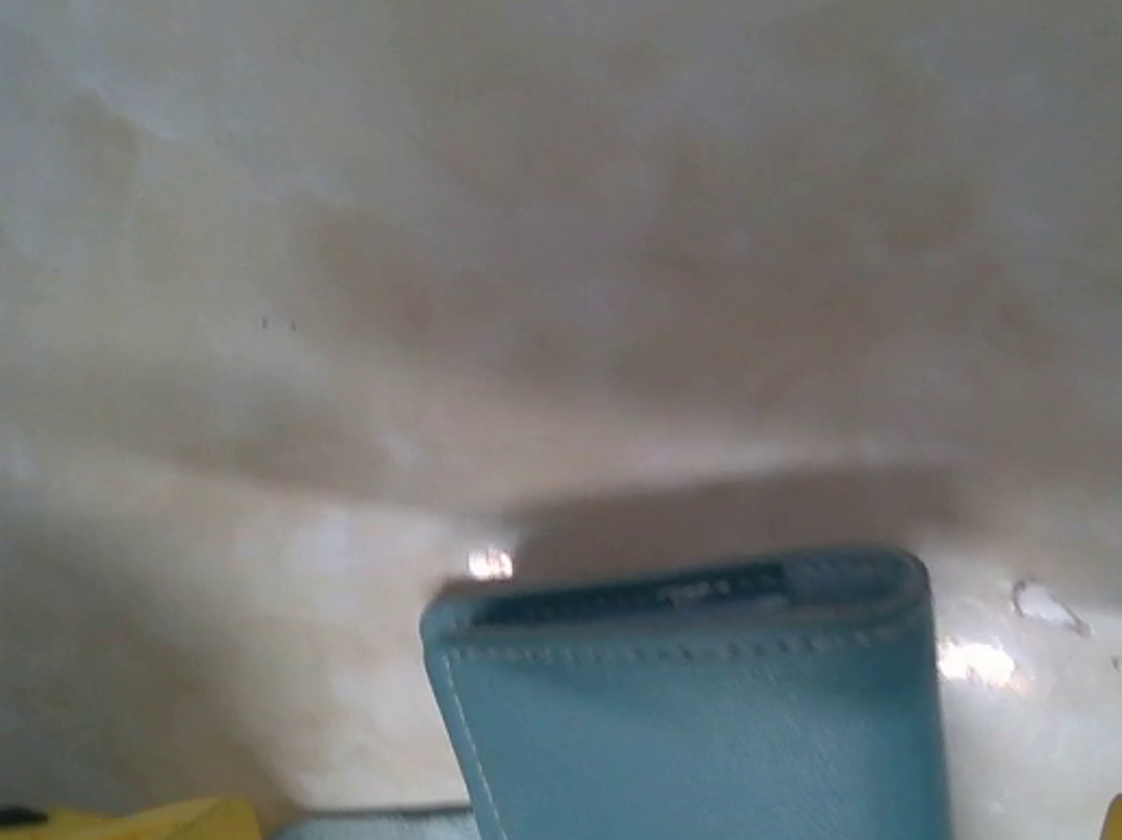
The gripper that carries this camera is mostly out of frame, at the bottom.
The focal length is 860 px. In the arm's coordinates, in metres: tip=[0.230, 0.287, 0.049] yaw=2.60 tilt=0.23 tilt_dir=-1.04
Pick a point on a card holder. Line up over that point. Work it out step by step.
Card holder: at (719, 810)
Spot straight below the gripper: (707, 746)
Gap right in the image ≈ 0.002 m
Gap up in the image ≈ -0.011 m
Image right, in the arm's axes = (cos(yaw), sin(yaw)) = (cos(2.60), sin(2.60)) = (-0.857, 0.516)
Image up, in the arm's axes = (-sin(yaw), cos(yaw)) = (-0.516, -0.857)
Move = gap right × image right + gap up × image up = 0.002 × (-0.857, 0.516) + (-0.011) × (-0.516, -0.857) = (0.004, 0.010) m
Goal = tip + move = (0.230, 0.287) + (0.004, 0.010) = (0.234, 0.297) m
Distance to move = √(0.004² + 0.010²) = 0.011 m
Lined up before moving (within 0.02 m)? 0.011 < 0.02, so yes
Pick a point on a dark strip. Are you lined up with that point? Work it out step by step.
Dark strip: at (676, 600)
Spot straight below the gripper: (707, 746)
Gap right in the image ≈ -0.007 m
Gap up in the image ≈ 0.013 m
Image right, in the arm's axes = (cos(yaw), sin(yaw)) = (cos(2.60), sin(2.60)) = (-0.857, 0.516)
Image up, in the arm's axes = (-sin(yaw), cos(yaw)) = (-0.516, -0.857)
Move = gap right × image right + gap up × image up = -0.007 × (-0.857, 0.516) + 0.013 × (-0.516, -0.857) = (-0.001, -0.015) m
Goal = tip + move = (0.230, 0.287) + (-0.001, -0.015) = (0.229, 0.272) m
Distance to move = √((-0.001)² + (-0.015)²) = 0.015 m
Lined up (within 0.02 m)? 0.015 < 0.02, so yes
